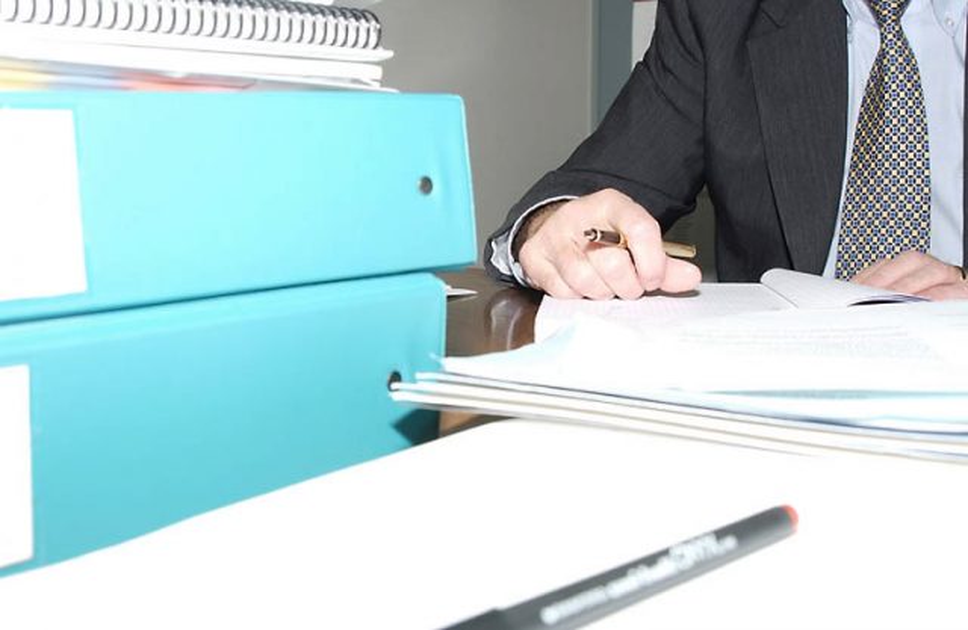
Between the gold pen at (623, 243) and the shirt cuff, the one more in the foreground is the gold pen.
